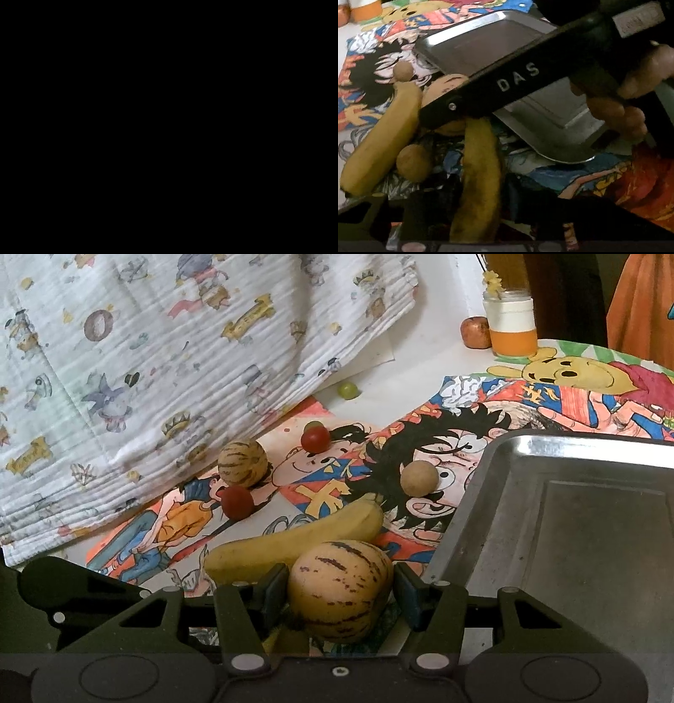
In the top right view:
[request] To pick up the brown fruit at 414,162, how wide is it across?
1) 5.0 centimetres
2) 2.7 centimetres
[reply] 2) 2.7 centimetres
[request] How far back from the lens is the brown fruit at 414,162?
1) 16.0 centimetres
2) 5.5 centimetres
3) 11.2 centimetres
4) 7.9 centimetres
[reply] 1) 16.0 centimetres
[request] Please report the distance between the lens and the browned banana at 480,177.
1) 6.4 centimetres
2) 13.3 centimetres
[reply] 2) 13.3 centimetres
